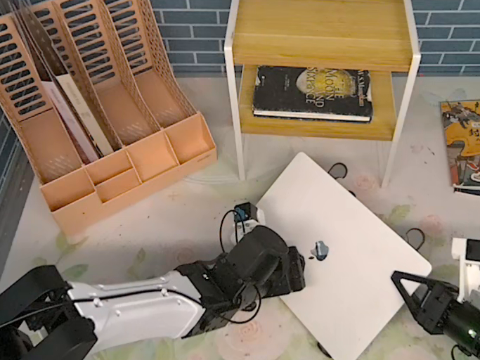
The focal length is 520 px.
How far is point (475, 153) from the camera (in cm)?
107.7
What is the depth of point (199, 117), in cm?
104.0
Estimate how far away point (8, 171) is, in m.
1.115
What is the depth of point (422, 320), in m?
0.723
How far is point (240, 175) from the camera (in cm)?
103.4
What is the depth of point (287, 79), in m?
0.978
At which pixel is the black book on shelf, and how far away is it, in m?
(280, 92), 0.961 m
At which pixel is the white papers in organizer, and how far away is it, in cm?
(89, 138), 92.9 cm
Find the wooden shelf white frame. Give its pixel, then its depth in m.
(371, 28), 0.842 m
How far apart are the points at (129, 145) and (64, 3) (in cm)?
30.1
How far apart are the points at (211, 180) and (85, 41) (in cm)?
39.3
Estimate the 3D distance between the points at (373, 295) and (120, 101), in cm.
71.0
